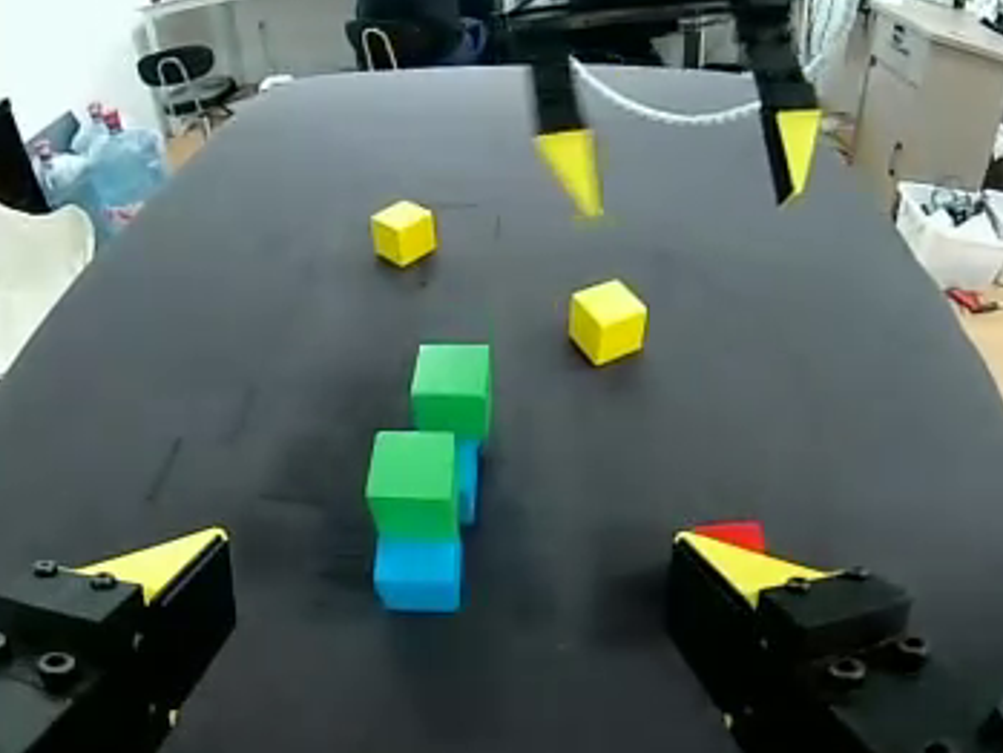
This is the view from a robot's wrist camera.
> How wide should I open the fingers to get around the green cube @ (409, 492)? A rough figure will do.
approximately 3 cm
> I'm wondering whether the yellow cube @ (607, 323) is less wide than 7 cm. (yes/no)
yes
